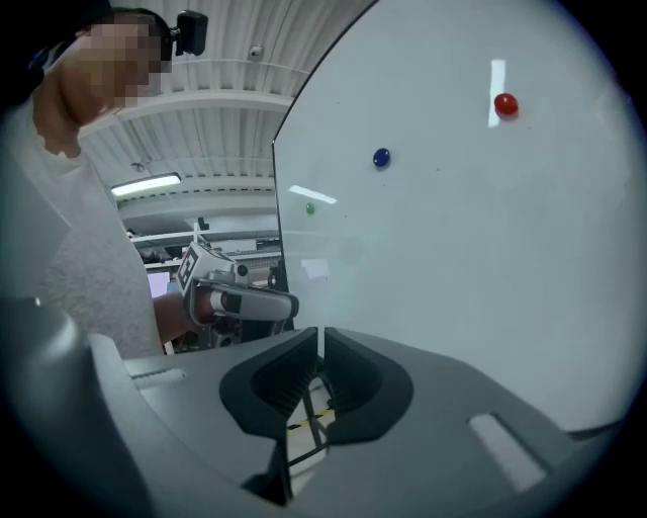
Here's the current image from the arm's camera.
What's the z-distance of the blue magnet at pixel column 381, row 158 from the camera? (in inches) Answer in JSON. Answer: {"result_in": 8.1}
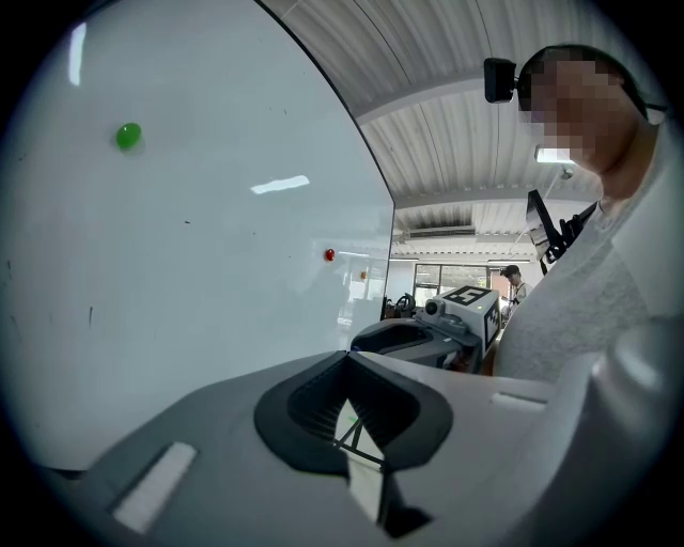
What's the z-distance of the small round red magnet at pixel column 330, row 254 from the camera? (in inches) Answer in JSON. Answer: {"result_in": 15.7}
